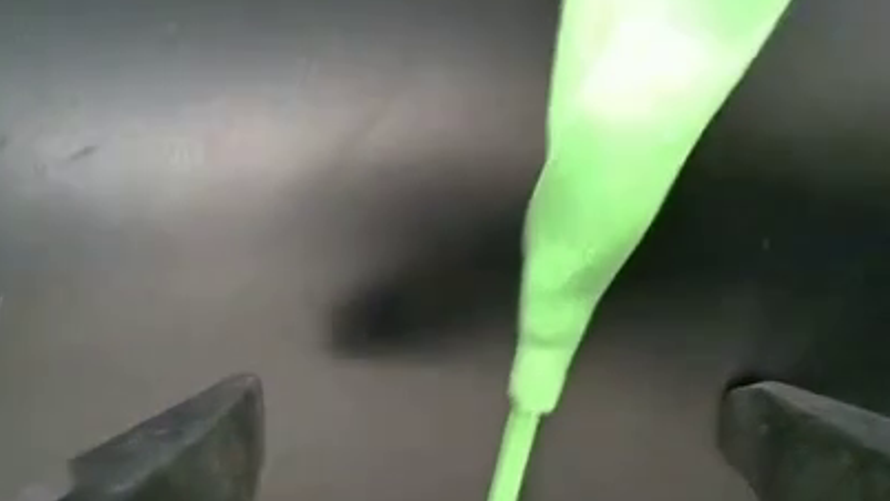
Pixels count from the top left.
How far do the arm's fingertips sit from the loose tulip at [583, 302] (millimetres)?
Approximately 18mm.

